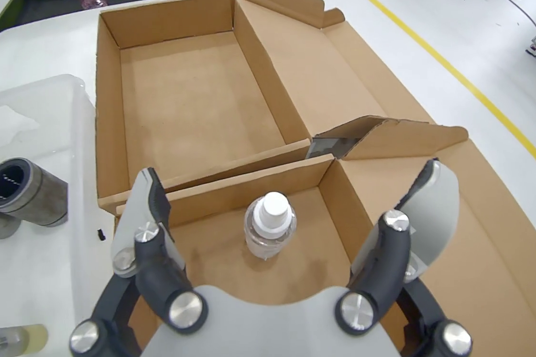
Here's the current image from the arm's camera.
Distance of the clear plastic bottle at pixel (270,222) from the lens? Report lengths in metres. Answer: 0.144
